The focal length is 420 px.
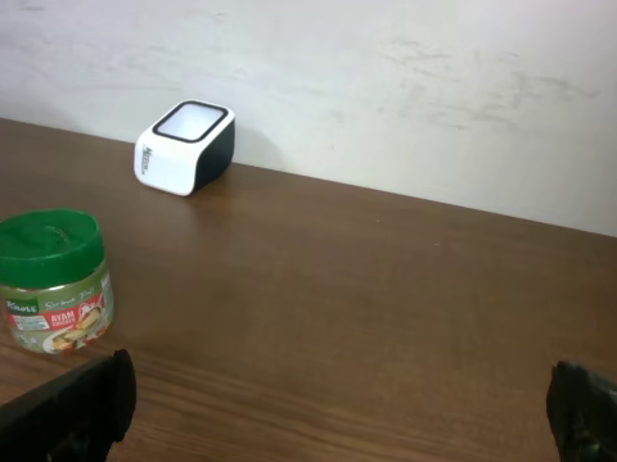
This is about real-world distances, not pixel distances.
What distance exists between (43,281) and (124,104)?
45.8 cm

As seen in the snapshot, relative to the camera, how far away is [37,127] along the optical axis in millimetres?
682

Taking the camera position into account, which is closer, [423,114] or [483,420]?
[483,420]

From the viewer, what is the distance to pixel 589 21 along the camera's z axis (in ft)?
1.55

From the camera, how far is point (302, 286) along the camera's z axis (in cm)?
40.4

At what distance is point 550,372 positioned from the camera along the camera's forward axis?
340 millimetres

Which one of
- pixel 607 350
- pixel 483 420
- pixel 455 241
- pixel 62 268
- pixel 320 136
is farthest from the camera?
pixel 320 136

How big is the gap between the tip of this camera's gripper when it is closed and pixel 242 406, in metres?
0.21

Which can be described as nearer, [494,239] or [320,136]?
[494,239]

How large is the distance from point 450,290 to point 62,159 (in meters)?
0.54

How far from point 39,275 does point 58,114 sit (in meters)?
0.52

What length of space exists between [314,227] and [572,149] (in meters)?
0.37

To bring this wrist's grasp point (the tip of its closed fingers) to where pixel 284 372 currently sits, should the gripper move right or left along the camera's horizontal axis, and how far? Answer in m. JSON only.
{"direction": "left", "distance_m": 0.022}

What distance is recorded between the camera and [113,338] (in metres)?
0.32

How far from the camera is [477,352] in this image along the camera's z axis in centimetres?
35.2

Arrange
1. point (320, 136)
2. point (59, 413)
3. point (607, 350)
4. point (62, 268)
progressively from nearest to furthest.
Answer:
1. point (59, 413)
2. point (62, 268)
3. point (607, 350)
4. point (320, 136)

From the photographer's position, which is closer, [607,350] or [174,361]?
[174,361]

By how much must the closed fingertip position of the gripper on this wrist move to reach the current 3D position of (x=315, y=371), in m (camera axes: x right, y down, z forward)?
(0.001, 0.072, 0.221)

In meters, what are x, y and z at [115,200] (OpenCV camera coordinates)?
(-0.230, -0.036, 0.509)

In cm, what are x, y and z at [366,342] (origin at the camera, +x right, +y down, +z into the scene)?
(5.0, 9.3, 34.8)

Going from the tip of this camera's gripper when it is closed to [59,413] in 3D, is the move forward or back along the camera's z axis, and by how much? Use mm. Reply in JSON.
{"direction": "back", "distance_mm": 18}

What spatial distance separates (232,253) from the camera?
1.441 feet

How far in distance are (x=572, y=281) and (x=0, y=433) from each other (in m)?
0.54

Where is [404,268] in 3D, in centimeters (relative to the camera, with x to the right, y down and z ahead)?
(10.5, 4.1, 45.1)

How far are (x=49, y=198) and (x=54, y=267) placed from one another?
275 mm

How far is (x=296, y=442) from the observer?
26.4cm

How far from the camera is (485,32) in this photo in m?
0.50
